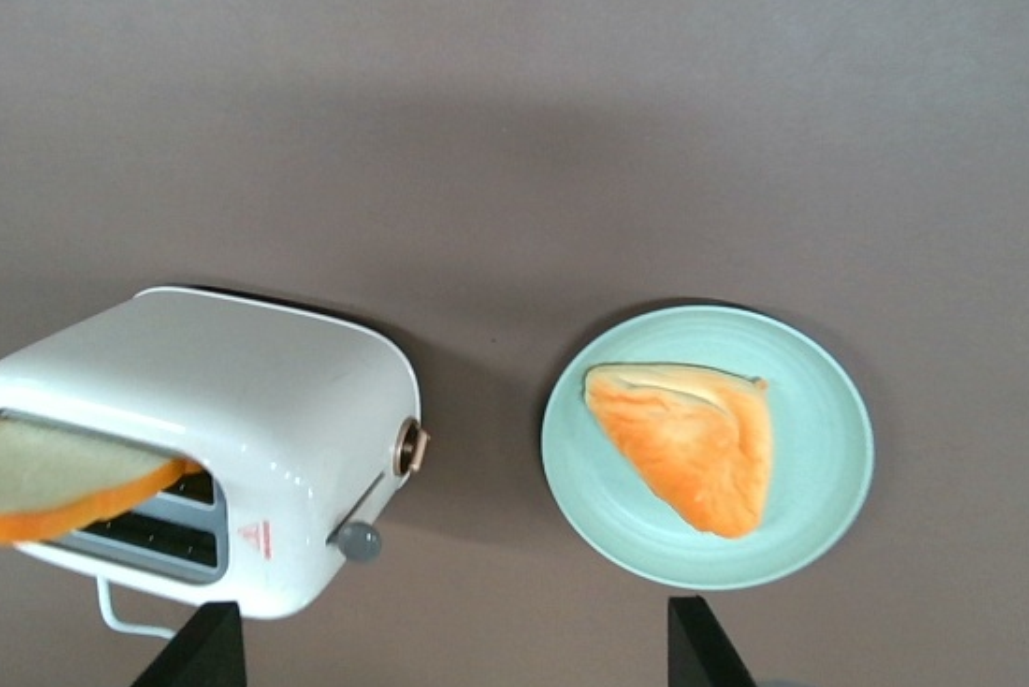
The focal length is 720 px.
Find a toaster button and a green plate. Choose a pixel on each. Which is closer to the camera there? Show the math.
Toaster button: pixel (354, 541), depth: about 37.9 cm
Green plate: pixel (837, 459), depth: about 44.3 cm
Comparison: 37.9 < 44.3
Answer: toaster button
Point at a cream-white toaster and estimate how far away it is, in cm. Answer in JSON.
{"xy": [202, 459], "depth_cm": 36.1}
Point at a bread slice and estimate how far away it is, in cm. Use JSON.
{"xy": [32, 482], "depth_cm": 33.4}
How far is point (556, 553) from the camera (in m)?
0.53
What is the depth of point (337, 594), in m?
0.59
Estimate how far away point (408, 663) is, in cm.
60.4
